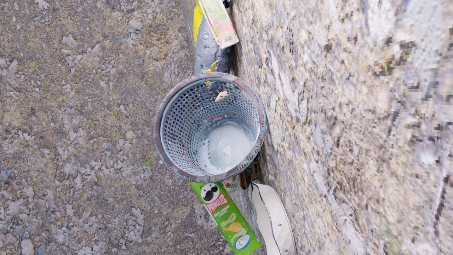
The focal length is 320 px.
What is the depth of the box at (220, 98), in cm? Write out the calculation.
Opposite edges: (221, 91), (220, 117)
Real span ≈ 7.9 cm
Apparent span = √((221 − 220)² + (117 − 91)²) = 26 px
Distance from the camera = focal length × real span ÷ apparent span = 320 × 7.9 ÷ 26 = 97.2 cm
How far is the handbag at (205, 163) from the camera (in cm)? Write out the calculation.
Opposite edges: (174, 164), (240, 145)
Real span ≈ 19.9 cm
Apparent span = √((240 − 174)² + (164 − 145)²) = 69 px
Distance from the camera = focal length × real span ÷ apparent span = 320 × 19.9 ÷ 69 = 92.3 cm
